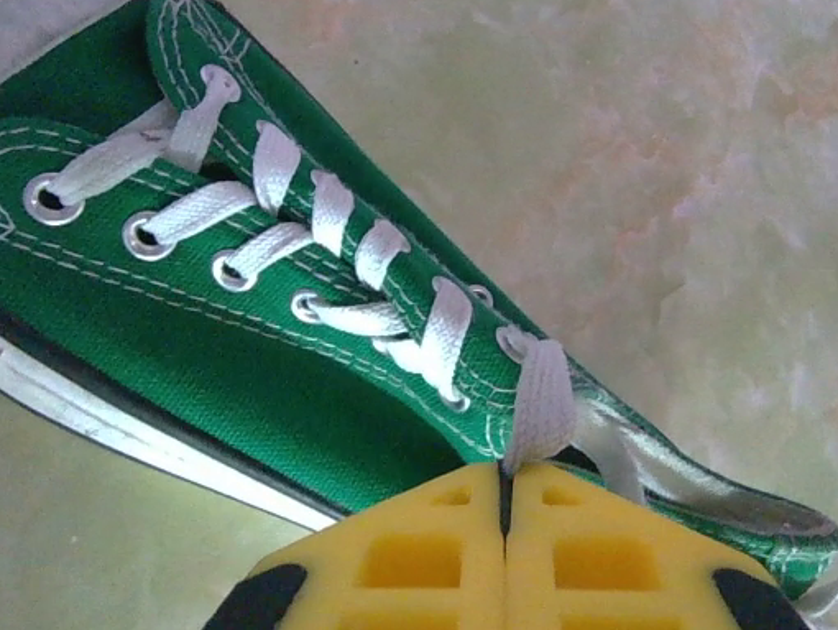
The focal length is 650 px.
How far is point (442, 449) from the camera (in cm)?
14.3
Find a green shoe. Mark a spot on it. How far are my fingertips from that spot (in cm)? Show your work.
Where the fingertips would meet: pixel (507, 459), depth: about 9.5 cm
Green shoe: pixel (212, 291), depth: about 13.2 cm
Forward = object depth - fingertip depth = 13.2 - 9.5 = 3.7 cm
Right of the fingertips: about -6.0 cm
Down from the fingertips: about -2.3 cm
Straight-line distance = sqrt(forward^2 + right^2 + down^2) = sqrt(3.7^2 + (-6.0)^2 + (-2.3)^2) = 7.4 cm
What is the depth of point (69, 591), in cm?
12.8
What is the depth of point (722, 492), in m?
0.15
